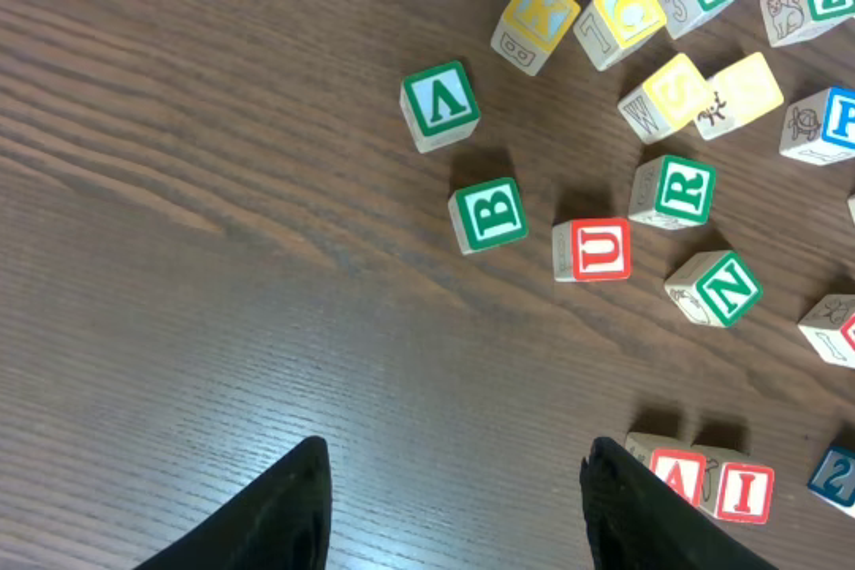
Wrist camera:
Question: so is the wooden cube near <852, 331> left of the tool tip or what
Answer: No

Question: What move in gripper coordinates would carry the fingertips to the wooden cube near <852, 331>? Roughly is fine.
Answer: 21 centimeters to the right; 7 centimeters down; 16 centimeters forward

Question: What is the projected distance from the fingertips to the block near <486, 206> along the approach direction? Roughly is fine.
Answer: 17 centimeters

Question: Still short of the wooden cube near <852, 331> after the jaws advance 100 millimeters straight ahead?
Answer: Yes

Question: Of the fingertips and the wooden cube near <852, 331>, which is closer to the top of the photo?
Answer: The wooden cube near <852, 331>

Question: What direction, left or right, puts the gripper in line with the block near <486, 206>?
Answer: Right

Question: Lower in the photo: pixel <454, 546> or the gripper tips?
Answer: Pixel <454, 546>

